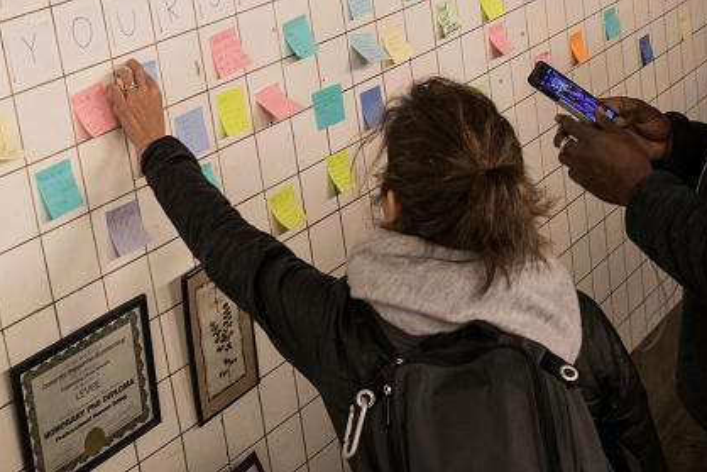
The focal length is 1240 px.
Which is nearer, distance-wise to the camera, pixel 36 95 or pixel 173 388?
pixel 36 95

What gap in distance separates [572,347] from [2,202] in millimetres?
971

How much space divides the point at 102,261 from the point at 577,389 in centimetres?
93

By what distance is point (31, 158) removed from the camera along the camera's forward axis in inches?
83.2

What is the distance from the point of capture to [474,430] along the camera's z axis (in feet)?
5.79

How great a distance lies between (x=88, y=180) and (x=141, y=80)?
211 millimetres

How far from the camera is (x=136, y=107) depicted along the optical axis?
2262 mm

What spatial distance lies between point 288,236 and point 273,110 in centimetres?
30

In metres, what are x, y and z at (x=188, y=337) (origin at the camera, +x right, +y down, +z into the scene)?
(-0.34, 0.21, 2.52)

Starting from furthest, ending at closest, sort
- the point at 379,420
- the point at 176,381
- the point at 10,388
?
the point at 176,381 → the point at 10,388 → the point at 379,420

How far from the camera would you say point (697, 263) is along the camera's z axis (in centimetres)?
205

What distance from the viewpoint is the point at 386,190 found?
75.1 inches

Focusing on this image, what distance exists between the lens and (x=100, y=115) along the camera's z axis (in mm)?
2240

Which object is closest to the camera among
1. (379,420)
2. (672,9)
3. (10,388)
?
(379,420)

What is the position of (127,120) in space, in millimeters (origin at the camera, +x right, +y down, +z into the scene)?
(-415, -211, 2253)

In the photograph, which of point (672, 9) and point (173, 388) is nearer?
point (173, 388)

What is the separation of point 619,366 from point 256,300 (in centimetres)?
58

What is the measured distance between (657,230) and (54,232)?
104 cm

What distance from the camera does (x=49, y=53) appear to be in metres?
2.13

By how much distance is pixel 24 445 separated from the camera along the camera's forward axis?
7.10 ft

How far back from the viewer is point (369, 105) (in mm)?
2975

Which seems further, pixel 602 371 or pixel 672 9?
pixel 672 9

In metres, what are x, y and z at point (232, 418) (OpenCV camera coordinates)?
(-0.26, 0.40, 2.68)
